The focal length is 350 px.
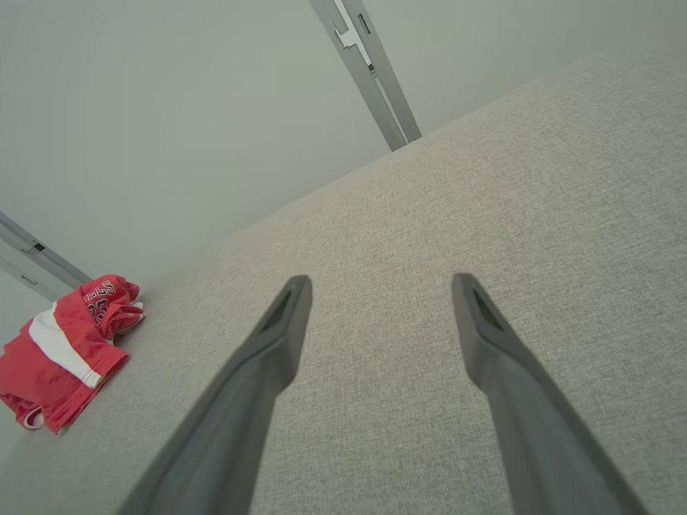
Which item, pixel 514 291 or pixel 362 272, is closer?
pixel 514 291

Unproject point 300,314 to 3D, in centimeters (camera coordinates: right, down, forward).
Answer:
(-1.1, 1.5, 9.6)

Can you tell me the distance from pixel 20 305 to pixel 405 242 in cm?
105.0

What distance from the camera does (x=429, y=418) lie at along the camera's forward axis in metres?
0.20

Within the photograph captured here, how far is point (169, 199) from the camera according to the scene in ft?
3.00

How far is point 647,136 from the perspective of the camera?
0.788ft

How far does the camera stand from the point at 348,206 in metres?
0.41

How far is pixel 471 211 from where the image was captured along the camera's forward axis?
28.5 centimetres

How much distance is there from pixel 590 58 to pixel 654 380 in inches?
15.29

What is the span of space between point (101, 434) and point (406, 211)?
38.0 cm

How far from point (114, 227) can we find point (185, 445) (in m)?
1.10

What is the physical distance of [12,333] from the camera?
33.59 inches

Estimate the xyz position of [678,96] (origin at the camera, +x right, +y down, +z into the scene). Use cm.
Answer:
(26.7, -12.9, 25.3)

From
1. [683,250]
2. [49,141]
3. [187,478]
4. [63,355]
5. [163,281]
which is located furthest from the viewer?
[49,141]

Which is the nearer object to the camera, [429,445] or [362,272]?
[429,445]

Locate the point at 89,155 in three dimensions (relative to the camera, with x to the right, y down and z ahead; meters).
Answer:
(-0.597, -0.240, 0.851)

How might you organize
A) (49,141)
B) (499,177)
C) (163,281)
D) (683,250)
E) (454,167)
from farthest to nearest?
(49,141) → (163,281) → (454,167) → (499,177) → (683,250)

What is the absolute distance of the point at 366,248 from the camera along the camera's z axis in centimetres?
32.5

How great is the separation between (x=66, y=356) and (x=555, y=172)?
0.55m

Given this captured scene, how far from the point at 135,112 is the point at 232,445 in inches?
35.60

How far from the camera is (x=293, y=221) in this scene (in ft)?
1.55

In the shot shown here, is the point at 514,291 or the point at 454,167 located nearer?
the point at 514,291

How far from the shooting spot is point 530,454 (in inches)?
2.43
